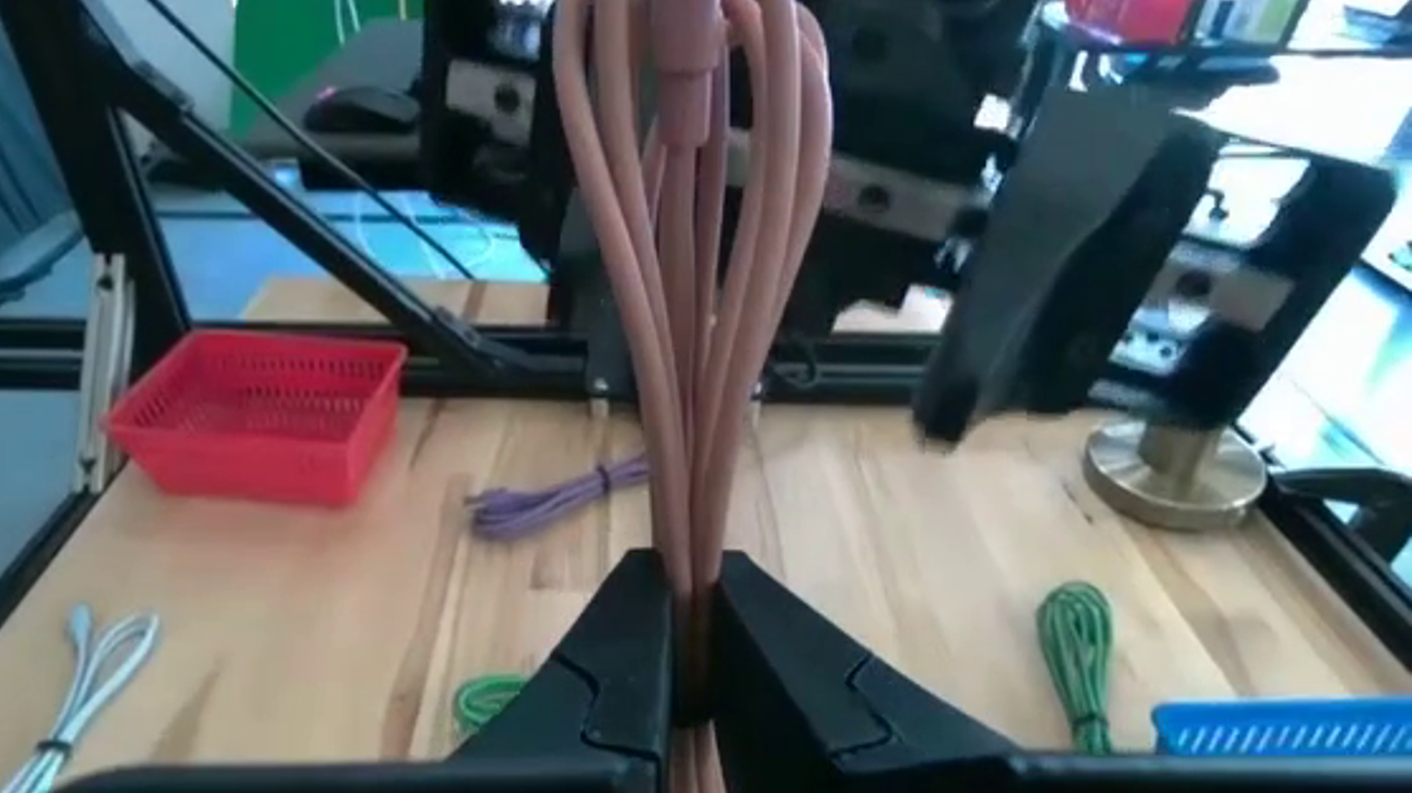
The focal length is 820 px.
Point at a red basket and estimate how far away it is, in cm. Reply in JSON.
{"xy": [300, 404], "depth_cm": 56.8}
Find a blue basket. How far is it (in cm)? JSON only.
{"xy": [1240, 728], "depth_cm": 33.5}
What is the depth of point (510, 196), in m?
0.194
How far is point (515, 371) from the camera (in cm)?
58.9
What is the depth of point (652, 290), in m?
0.090
